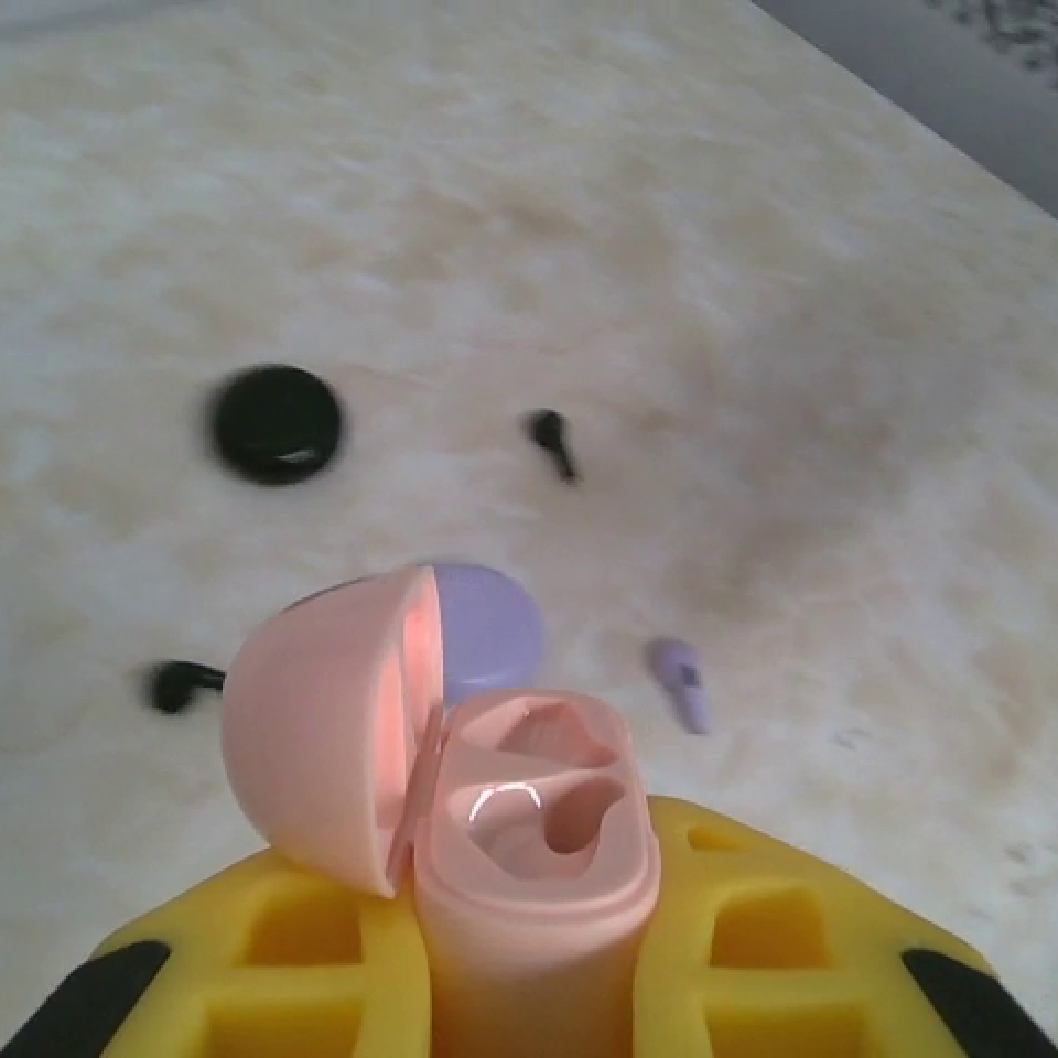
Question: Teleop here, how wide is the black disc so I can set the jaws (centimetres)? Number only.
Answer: 4.5

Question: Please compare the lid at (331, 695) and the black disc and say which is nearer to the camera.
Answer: lid

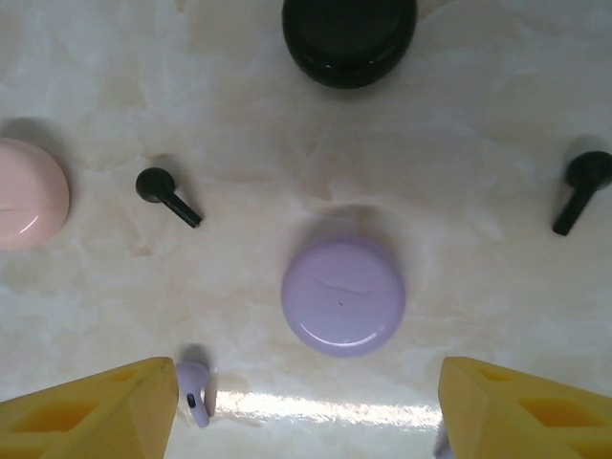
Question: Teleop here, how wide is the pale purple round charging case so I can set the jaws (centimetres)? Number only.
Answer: 4.7

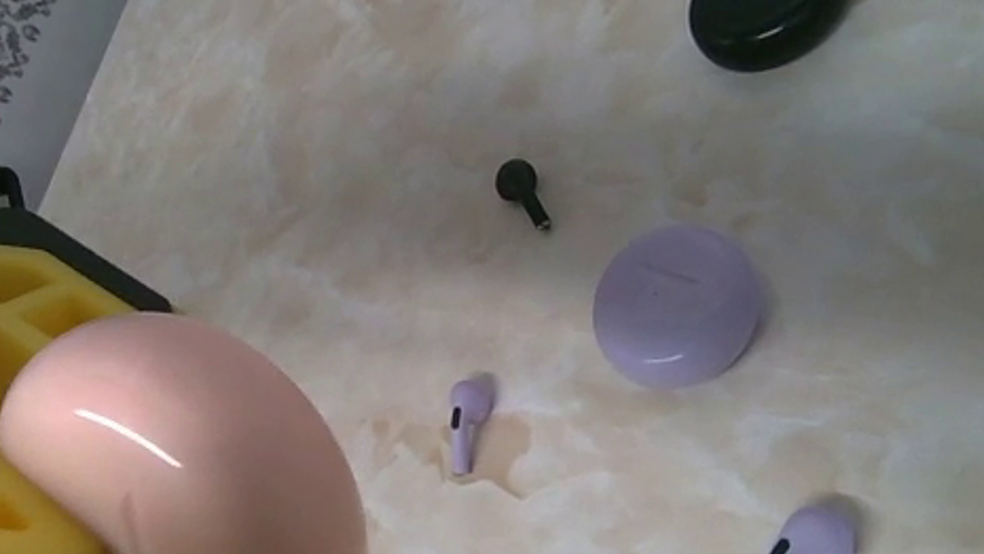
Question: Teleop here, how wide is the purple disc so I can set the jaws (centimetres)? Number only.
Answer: 4.8

